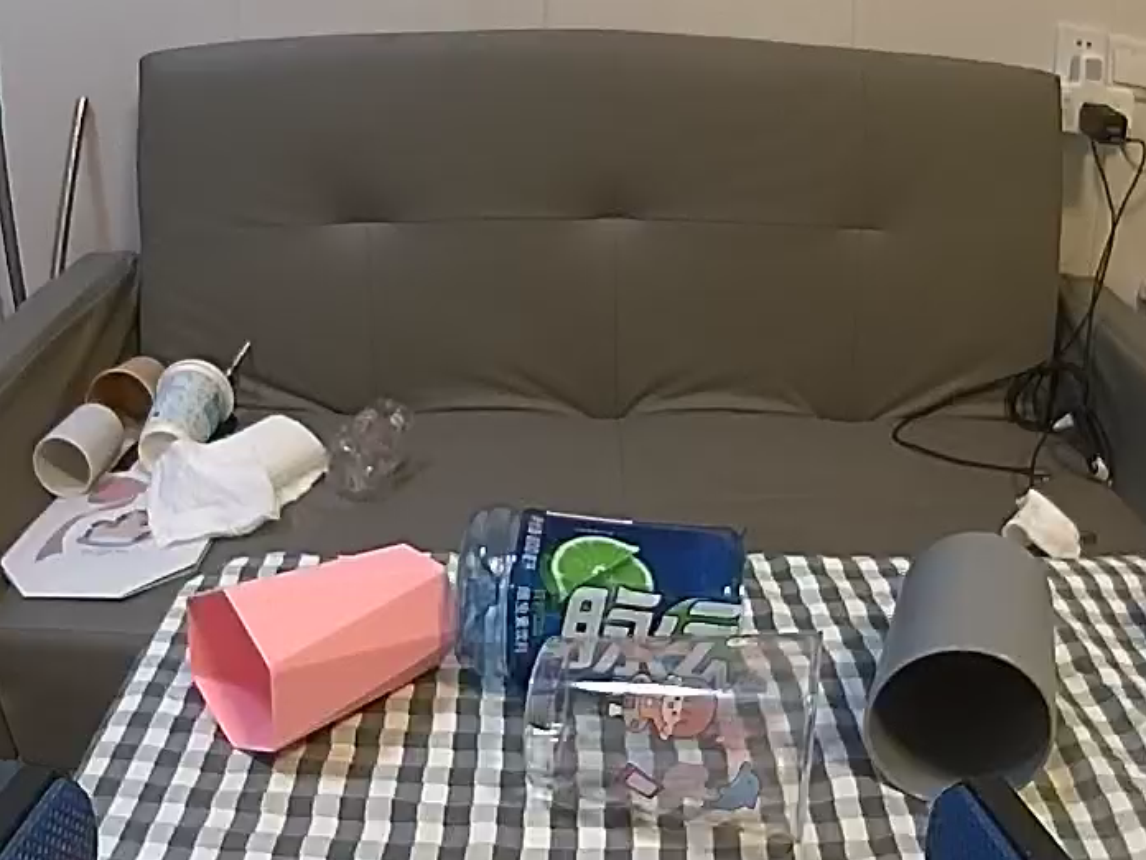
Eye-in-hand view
Looking through the back of a transparency of this image, is the blue soda bottle at 605,612 on the left or right of the pink faceted cup?
[a] right [b] left

b

Within the frame, could more equal-width items be lined up side by side to the left of the pink faceted cup than to its right?
[a] no [b] yes

a

